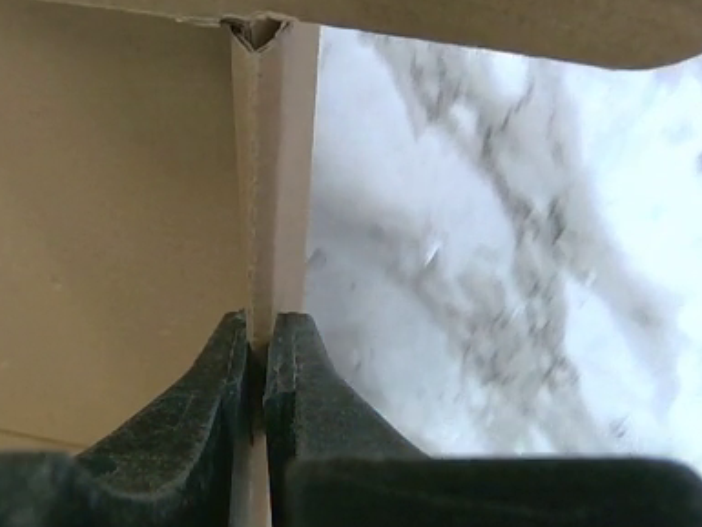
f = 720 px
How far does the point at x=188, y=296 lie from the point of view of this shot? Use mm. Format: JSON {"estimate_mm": 199}
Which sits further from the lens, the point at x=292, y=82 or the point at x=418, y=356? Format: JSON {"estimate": "point at x=418, y=356"}
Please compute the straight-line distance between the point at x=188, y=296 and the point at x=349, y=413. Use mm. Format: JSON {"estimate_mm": 116}
